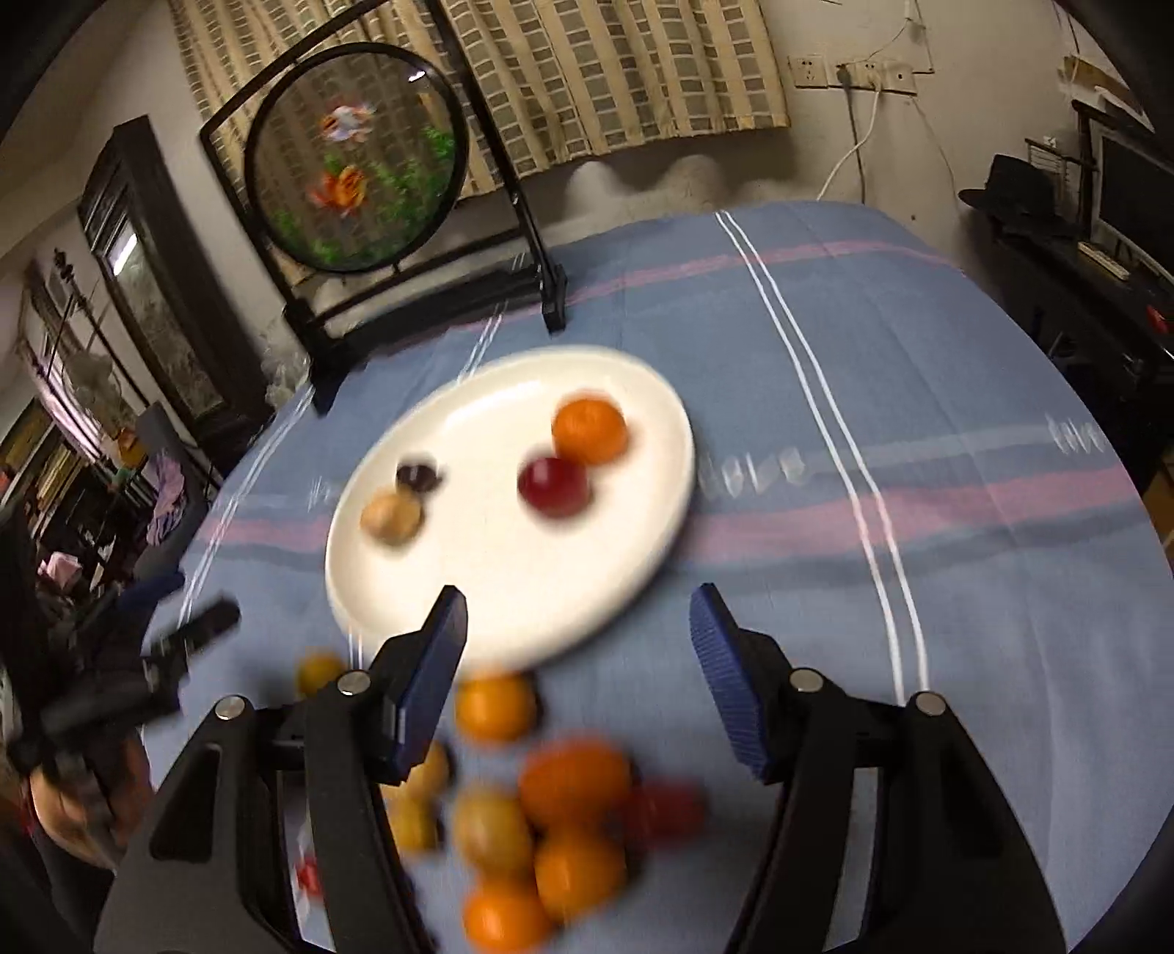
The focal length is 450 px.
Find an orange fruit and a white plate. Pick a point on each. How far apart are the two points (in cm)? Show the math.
Orange fruit: pixel (589, 430), depth ~ 26.6 cm
White plate: pixel (514, 580), depth ~ 25.1 cm
Gap in the image plane ~ 9.7 cm
Depth gap = 26.6 - 25.1 = 1.5 cm
Distance = sqrt(gap in the image plane**2 + depth gap**2) = sqrt(9.7**2 + 1.5**2) = 9.8 cm
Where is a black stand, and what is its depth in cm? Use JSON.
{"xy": [356, 158], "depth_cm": 36.4}
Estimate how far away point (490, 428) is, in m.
0.349
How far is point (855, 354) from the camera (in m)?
0.275
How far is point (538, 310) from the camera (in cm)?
51.1
